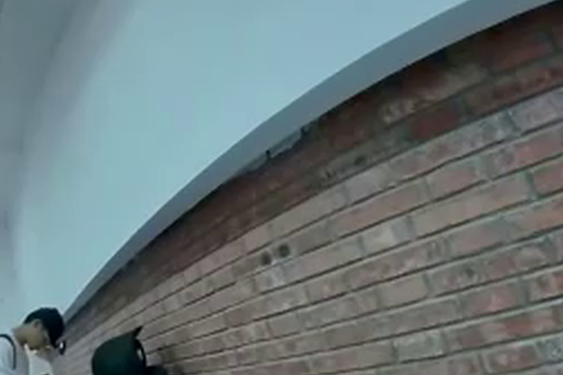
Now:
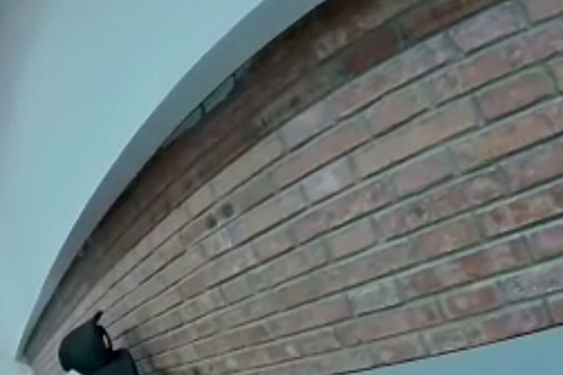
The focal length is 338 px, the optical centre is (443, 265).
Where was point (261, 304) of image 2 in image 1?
[306, 341]
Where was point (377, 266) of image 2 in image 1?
[425, 318]
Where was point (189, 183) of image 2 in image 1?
[247, 220]
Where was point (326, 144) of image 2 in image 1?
[387, 202]
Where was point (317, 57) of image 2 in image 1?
[384, 121]
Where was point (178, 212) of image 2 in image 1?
[232, 245]
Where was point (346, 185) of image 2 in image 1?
[403, 241]
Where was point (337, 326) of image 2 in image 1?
[379, 370]
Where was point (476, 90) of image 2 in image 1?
[530, 167]
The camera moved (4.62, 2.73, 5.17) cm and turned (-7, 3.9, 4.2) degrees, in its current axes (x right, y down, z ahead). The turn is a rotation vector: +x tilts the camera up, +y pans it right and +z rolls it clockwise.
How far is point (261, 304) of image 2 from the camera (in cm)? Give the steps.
Match in image 1: (306, 341)
Lens distortion: too large to triangulate
Depth ≈ 72.7 cm
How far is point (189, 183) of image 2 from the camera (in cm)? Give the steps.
Match in image 1: (247, 220)
Lens distortion: too large to triangulate
Depth ≈ 70.0 cm
